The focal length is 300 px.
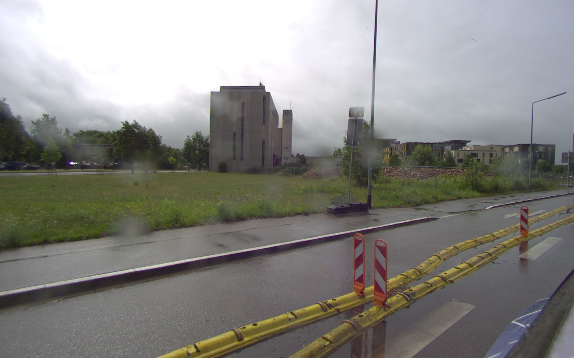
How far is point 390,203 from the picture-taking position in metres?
12.9

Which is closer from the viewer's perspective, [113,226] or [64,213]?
[113,226]

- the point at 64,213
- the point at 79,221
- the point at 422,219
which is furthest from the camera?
the point at 422,219

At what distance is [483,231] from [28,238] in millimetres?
10141

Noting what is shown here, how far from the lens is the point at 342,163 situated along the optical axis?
76.0 ft

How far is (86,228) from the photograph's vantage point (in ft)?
20.2

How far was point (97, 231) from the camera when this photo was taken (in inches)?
234

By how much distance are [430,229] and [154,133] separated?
69743 mm

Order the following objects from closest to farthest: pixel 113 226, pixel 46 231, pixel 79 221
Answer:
pixel 46 231 → pixel 113 226 → pixel 79 221

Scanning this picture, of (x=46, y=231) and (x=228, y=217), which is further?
(x=228, y=217)

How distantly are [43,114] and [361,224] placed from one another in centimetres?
8587

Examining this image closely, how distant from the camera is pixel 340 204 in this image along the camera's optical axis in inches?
393

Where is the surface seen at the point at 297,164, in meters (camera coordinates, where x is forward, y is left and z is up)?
(74.79, -3.73, 2.75)

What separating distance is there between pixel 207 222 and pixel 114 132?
2370 inches

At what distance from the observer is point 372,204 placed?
38.7 feet

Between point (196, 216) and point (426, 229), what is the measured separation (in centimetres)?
618

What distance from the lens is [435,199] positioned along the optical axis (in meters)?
15.3

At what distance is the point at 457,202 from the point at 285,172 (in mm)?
51133

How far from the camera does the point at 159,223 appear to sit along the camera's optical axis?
6868 millimetres

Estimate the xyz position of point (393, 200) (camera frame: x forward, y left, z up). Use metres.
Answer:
(13.39, -5.00, -1.08)

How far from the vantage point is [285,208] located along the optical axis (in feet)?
31.8

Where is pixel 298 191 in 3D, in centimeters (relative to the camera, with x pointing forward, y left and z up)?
(1729, -91, -86)
